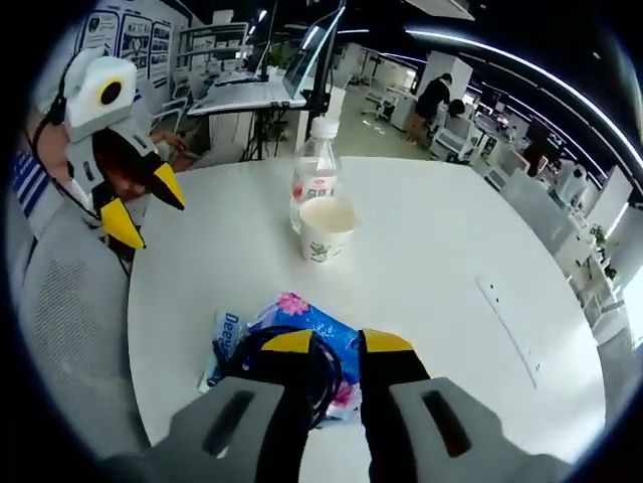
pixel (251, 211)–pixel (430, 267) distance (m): 0.32
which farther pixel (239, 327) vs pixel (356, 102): pixel (356, 102)
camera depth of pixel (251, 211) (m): 0.34
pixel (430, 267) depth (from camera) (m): 0.33
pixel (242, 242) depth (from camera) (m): 0.30
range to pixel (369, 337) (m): 0.10
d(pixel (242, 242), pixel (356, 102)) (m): 4.82
